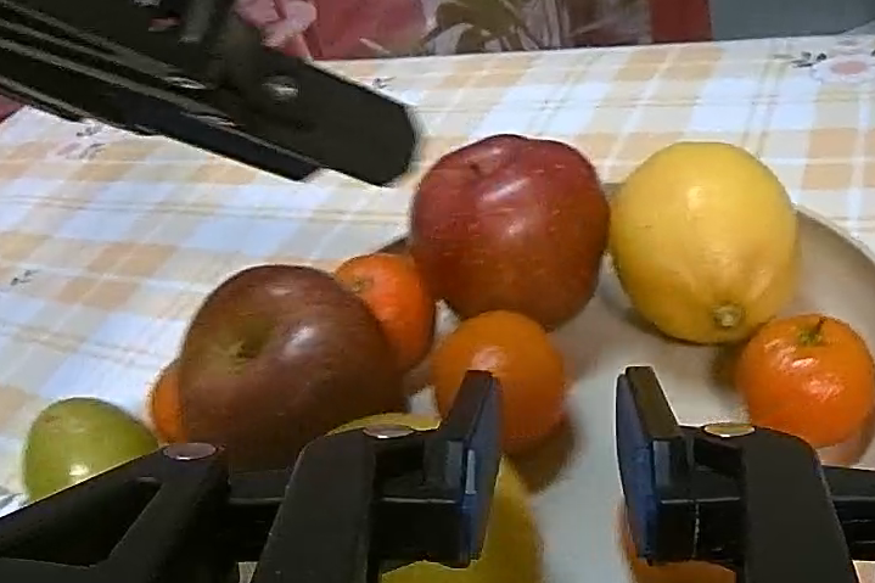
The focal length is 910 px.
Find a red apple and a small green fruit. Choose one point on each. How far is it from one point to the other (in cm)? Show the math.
Red apple: pixel (512, 228), depth: about 25.0 cm
Small green fruit: pixel (87, 441), depth: about 22.1 cm
Gap in the image plane: about 13.2 cm
Depth gap = 25.0 - 22.1 = 2.9 cm
Total distance = sqrt(gap in the image plane^2 + depth gap^2) = sqrt(13.2^2 + 2.9^2) = 13.5 cm
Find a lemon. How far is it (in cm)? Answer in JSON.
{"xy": [707, 234], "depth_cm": 23.8}
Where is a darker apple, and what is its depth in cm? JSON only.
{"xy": [287, 356], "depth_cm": 20.8}
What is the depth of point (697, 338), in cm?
24.8
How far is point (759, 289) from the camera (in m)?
0.23
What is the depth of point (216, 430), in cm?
20.4
